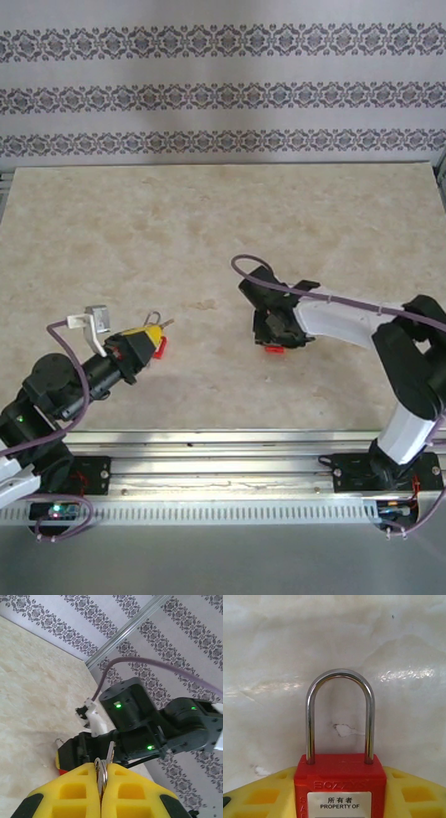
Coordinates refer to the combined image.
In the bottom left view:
Seen from the camera, pixel (200,617) lies at a depth of 769 mm.
In camera coordinates, pixel (128,696) has a depth of 260 mm.
Pixel (113,713) appears at a camera distance of 268 mm.
The camera's distance to pixel (20,746) comes out to 325 mm.
The depth of pixel (218,672) is 720 mm.
Pixel (213,678) has a depth from the camera of 725 mm.
From pixel (20,746) to pixel (213,678) it is 710 mm.
